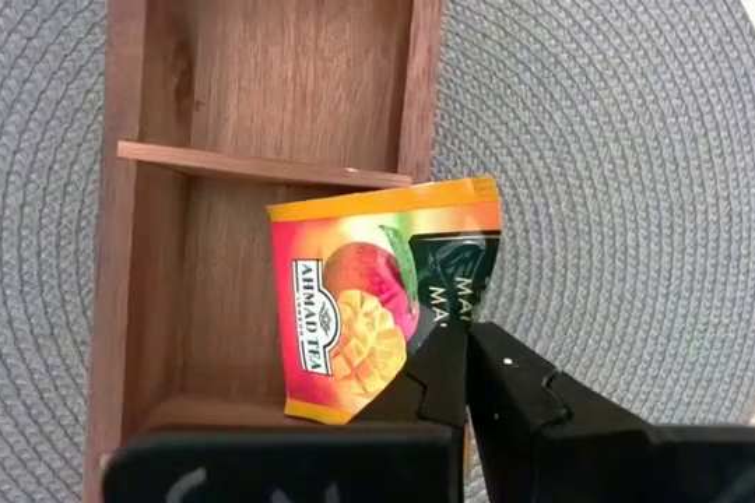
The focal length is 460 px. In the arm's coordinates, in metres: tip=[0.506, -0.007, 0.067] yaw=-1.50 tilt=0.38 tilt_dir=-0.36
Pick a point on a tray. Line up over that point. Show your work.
Tray: pixel (140, 280)
Where the gripper would land: (420, 299)
Gap right in the image ≈ -0.082 m
Gap up in the image ≈ 0.011 m
Image right, in the arm's axes = (cos(yaw), sin(yaw)) = (cos(-1.50), sin(-1.50)) = (0.071, -0.997)
Image up, in the arm's axes = (-sin(yaw), cos(yaw)) = (0.997, 0.071)
Move = gap right × image right + gap up × image up = -0.082 × (0.071, -0.997) + 0.011 × (0.997, 0.071) = (0.005, 0.083) m
Goal = tip + move = (0.506, -0.007) + (0.005, 0.083) = (0.511, 0.076) m
Length of the move = √(0.005² + 0.083²) = 0.083 m
Already lined up (within 0.02 m)? 0.083 ≥ 0.02, so no
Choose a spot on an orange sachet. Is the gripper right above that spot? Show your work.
Orange sachet: pixel (379, 324)
Where the gripper would land: (420, 299)
Gap right in the image ≈ -0.020 m
Gap up in the image ≈ 0.001 m
Image right, in the arm's axes = (cos(yaw), sin(yaw)) = (cos(-1.50), sin(-1.50)) = (0.071, -0.997)
Image up, in the arm's axes = (-sin(yaw), cos(yaw)) = (0.997, 0.071)
Move = gap right × image right + gap up × image up = -0.020 × (0.071, -0.997) + 0.001 × (0.997, 0.071) = (0.000, 0.020) m
Goal = tip + move = (0.506, -0.007) + (0.000, 0.020) = (0.506, 0.013) m
Length of the move = √(0.000² + 0.020²) = 0.02000 m
Lined up (within 0.02 m)? 0.02000 ≥ 0.02, so no
